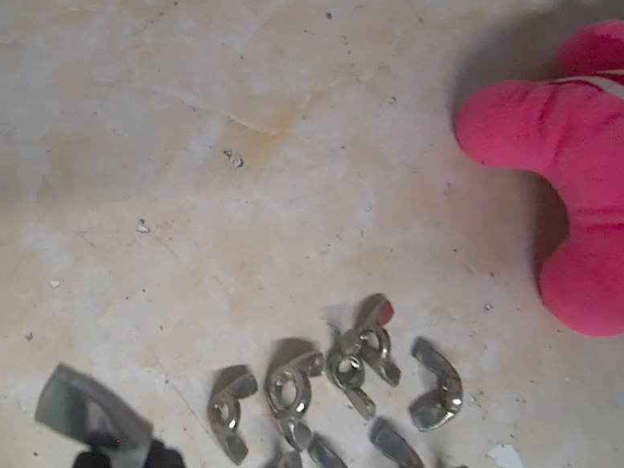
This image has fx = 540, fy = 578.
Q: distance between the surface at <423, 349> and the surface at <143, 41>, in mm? 184 mm
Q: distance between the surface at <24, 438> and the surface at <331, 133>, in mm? 189 mm
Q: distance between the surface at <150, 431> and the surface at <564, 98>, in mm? 219 mm
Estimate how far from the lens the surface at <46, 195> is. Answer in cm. 21.8 cm
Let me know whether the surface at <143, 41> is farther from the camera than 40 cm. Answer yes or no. No
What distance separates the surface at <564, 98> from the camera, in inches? 10.1 in
